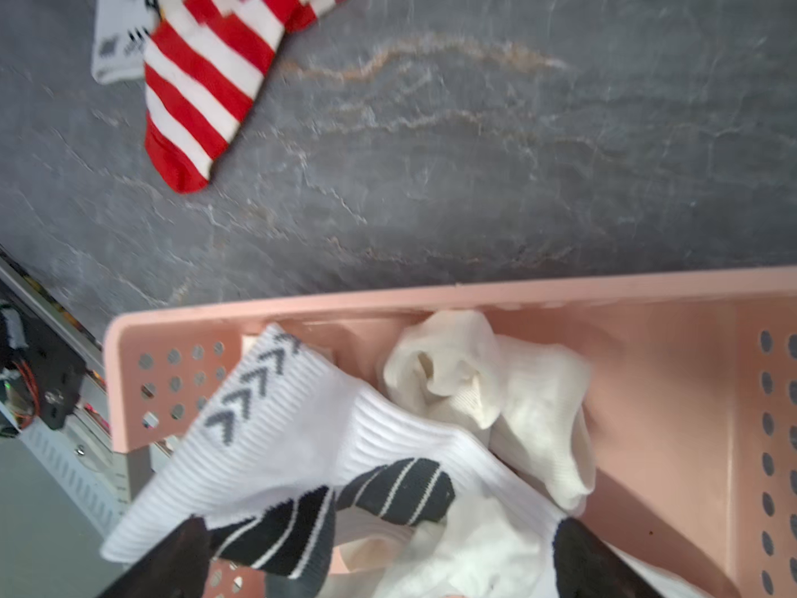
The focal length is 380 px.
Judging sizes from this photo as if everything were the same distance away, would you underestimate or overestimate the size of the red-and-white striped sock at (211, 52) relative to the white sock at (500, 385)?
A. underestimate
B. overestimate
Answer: A.
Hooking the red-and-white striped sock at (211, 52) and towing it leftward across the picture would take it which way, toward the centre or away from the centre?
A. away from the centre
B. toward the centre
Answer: A.
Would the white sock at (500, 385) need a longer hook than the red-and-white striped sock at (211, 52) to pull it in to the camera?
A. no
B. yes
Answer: A.
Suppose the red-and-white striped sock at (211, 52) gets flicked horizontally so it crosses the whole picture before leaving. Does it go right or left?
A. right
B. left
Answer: A.
